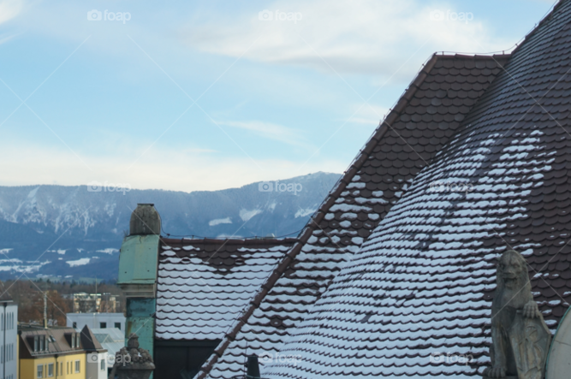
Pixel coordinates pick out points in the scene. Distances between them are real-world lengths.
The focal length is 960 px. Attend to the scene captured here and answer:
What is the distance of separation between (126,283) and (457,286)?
7.97 meters

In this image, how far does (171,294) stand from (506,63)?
8.13 metres

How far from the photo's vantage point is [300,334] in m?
16.2

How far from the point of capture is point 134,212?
20.5m

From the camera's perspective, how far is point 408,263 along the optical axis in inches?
588

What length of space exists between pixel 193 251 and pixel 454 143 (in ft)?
20.6

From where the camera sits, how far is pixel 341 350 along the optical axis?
14.3 m

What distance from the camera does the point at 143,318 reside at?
745 inches

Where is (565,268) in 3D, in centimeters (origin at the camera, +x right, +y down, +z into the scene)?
(371, 105, 1282)

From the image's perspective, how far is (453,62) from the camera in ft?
63.9

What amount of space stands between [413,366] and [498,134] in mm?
4792

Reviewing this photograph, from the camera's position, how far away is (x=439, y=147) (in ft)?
59.9

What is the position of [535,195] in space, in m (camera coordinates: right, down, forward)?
(3.68, 0.09, 14.23)

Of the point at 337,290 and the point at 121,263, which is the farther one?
the point at 121,263

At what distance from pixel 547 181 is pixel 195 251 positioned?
8748 millimetres

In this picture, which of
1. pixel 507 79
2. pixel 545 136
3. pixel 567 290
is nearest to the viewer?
pixel 567 290

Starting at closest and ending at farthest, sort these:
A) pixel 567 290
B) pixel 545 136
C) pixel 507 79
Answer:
1. pixel 567 290
2. pixel 545 136
3. pixel 507 79

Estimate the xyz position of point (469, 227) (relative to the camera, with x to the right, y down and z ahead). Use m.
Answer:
(2.77, 0.58, 14.54)

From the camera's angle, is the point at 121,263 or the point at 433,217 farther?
the point at 121,263

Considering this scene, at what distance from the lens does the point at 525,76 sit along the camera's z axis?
56.0 ft

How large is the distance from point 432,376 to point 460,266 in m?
1.98

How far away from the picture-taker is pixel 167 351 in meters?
18.9

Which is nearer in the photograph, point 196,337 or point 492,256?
point 492,256
